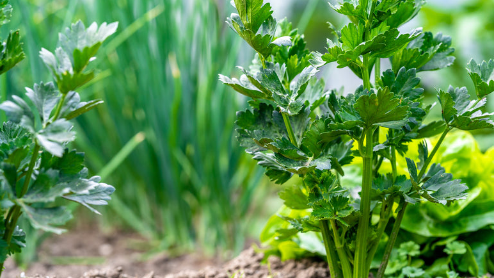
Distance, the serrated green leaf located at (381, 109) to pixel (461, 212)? around 345 mm
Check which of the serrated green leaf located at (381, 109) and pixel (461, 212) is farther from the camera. pixel (461, 212)
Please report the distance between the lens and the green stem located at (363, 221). around 927 mm
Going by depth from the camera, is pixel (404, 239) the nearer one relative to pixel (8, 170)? nope
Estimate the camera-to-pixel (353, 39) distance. around 871 mm
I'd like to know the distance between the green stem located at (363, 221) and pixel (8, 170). around 396 mm
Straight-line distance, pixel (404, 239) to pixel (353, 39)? around 391 mm
